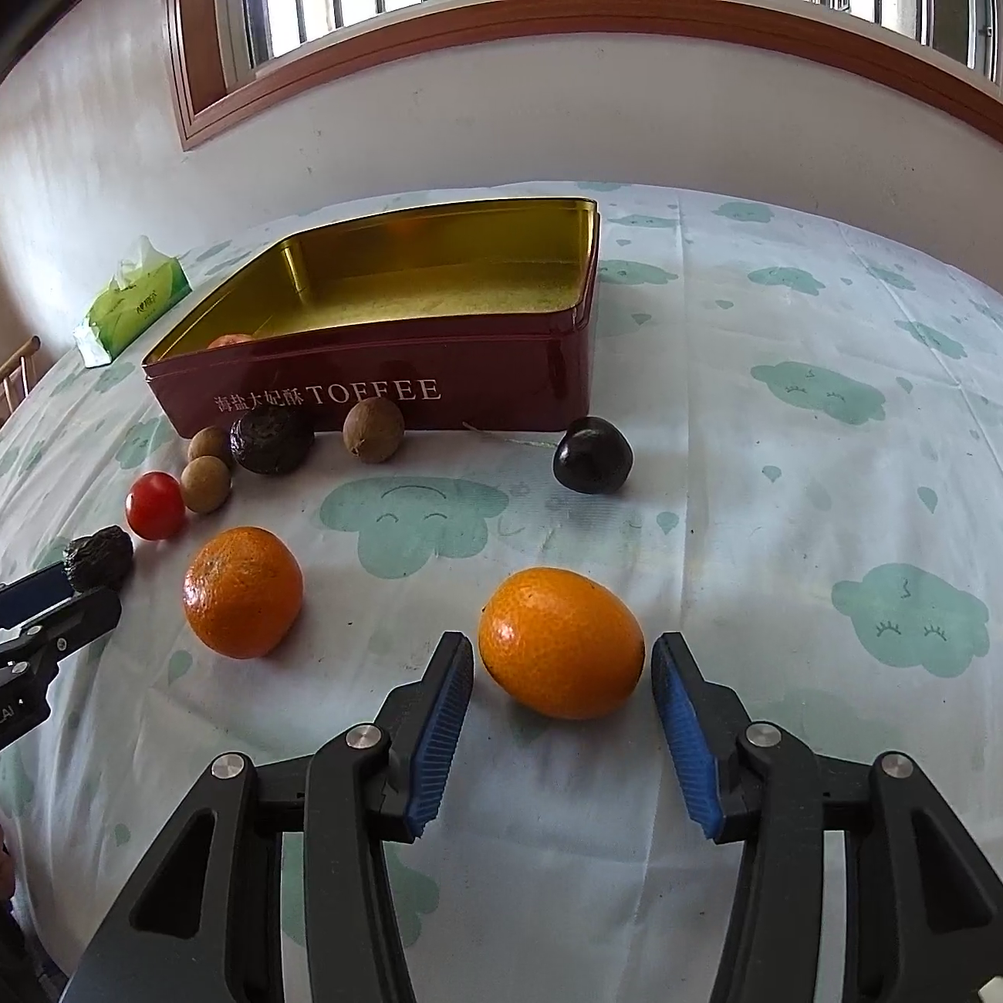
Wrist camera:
Q: I'm wondering whether the dark cherry at pixel <595, 454> is less wide than 0.01 meters. Return JSON.
A: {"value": false}
Q: Estimate the camera's range to the small orange at pixel <561, 642>. (Unit: m) Return JSON.
A: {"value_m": 0.100}
Q: Measure the width of the small orange at pixel <561, 642> from the image. (Unit: m) Return JSON.
A: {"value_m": 0.040}
Q: Compute the norm of the vector from the small orange at pixel <561, 642> to the red tomato at pixel <153, 503>. (Unit: m) Return JSON.
A: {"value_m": 0.179}
